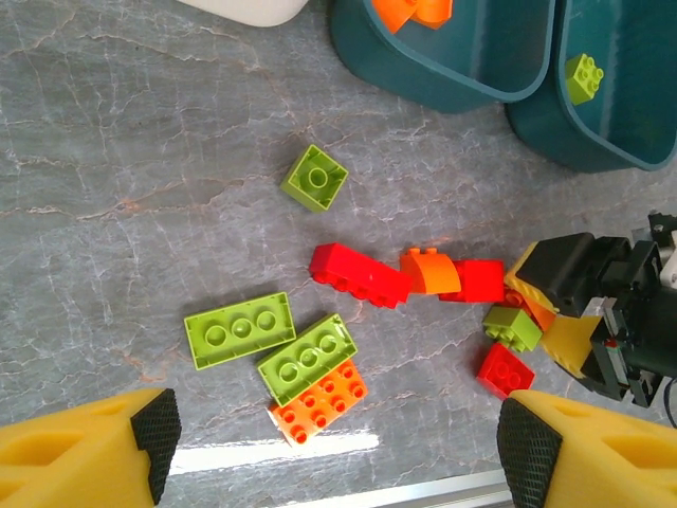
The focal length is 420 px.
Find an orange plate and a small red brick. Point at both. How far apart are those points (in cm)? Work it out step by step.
Orange plate: pixel (317, 397), depth: about 27.5 cm
Small red brick: pixel (505, 370), depth: about 33.1 cm
Offset in the image plane: about 14.8 cm
Depth offset = 33.1 - 27.5 = 5.6 cm
Distance = sqrt(offset in the image plane^2 + depth offset^2) = sqrt(14.8^2 + 5.6^2) = 15.8 cm
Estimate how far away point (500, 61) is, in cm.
34.8
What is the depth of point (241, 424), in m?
0.263
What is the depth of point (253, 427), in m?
0.266
